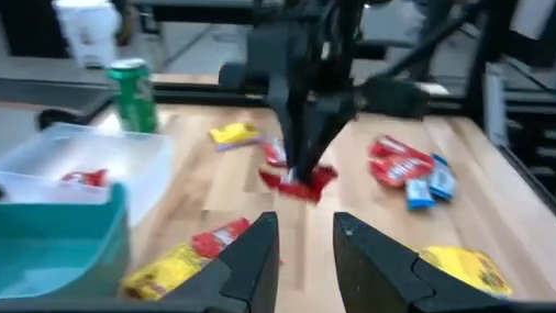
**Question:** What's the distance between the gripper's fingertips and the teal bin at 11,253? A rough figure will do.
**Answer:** The gap is 410 millimeters.

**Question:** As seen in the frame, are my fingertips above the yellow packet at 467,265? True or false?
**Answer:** True.

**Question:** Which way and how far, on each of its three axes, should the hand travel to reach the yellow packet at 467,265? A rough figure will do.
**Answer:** Move the gripper 188 millimeters right, 166 millimeters down and 211 millimeters forward.

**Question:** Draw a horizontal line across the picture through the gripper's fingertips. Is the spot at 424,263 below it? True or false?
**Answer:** True.

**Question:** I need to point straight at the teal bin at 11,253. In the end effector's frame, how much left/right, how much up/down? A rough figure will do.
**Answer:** Aligning the claw with the teal bin at 11,253 in the gripper's frame takes 297 millimeters left and 166 millimeters down.

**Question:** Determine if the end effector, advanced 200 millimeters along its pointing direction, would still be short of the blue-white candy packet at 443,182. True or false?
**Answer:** true

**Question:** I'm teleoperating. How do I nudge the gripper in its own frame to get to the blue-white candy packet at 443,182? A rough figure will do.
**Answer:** The hand-frame displacement from the fingertips to the blue-white candy packet at 443,182 is 218 millimeters right, 132 millimeters down and 350 millimeters forward.

